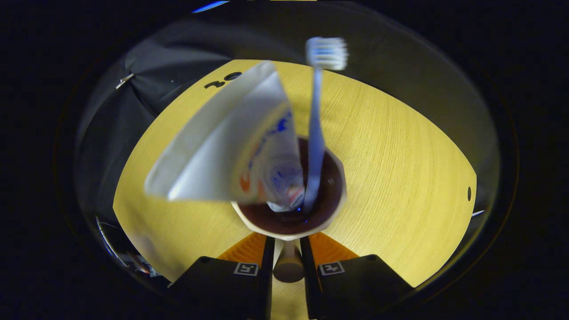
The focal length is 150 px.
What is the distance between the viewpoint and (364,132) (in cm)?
23.4

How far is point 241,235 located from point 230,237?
1.9 cm

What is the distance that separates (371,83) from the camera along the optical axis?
10.79 inches

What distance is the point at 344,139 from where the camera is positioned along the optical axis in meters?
0.23

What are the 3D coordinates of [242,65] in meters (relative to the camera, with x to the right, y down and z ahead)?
(-0.143, -0.380, 0.362)

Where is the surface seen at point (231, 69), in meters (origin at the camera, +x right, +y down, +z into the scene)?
(-0.179, -0.360, 0.357)

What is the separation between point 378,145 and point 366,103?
0.13 m

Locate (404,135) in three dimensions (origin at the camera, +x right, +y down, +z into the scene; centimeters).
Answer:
(26.1, -7.0, 22.7)

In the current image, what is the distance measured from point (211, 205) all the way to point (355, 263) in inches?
8.39

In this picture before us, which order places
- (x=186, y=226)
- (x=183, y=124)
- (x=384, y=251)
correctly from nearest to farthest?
(x=384, y=251)
(x=186, y=226)
(x=183, y=124)

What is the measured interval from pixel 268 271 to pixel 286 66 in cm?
48.9

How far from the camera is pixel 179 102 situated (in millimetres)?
311

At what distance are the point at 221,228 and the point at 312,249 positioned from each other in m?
0.15

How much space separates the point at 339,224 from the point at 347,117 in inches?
8.64

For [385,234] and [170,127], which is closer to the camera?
[385,234]

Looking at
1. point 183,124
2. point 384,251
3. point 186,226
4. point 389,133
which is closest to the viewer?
point 384,251

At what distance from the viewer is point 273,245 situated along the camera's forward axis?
0.330 feet

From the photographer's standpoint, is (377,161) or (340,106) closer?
(377,161)

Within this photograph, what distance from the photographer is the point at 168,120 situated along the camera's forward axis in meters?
0.29

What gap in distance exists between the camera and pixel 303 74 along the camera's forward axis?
1.030 feet

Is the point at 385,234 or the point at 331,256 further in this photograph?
the point at 385,234

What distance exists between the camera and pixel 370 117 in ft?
0.81

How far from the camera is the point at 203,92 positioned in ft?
1.03
